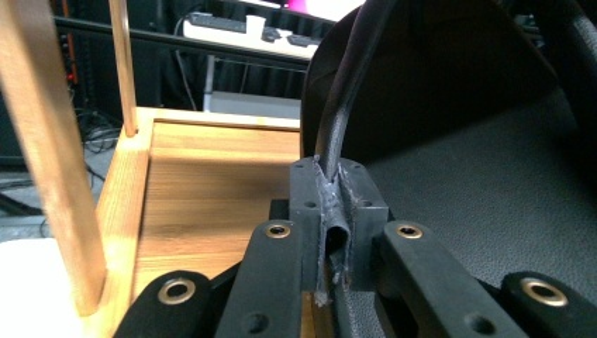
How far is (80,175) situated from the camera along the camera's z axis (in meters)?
0.091

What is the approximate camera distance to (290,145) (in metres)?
0.262

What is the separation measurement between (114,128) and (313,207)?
1.949 meters

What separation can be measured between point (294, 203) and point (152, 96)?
1.609 meters

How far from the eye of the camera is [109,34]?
93.7 cm

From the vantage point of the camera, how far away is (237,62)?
74.29 inches

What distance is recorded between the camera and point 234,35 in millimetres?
1270

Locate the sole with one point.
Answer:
(478, 154)

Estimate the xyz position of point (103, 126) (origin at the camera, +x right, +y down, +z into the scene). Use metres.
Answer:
(-1.097, -0.242, 1.706)

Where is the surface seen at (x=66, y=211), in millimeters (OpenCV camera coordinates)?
(-66, 12, 87)

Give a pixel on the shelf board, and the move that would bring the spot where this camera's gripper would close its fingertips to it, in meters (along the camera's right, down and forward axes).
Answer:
[211,175], offset (-0.066, -0.003, 0.087)

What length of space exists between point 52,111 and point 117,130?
190.7 centimetres

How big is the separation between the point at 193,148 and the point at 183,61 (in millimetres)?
1747

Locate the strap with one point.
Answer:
(345,90)

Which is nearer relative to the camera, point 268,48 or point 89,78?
point 268,48

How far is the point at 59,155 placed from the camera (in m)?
0.081

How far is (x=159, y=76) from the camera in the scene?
4.725 feet

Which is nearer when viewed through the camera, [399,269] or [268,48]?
[399,269]

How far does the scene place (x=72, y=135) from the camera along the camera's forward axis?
0.282 ft

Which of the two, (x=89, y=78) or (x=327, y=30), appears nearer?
(x=89, y=78)
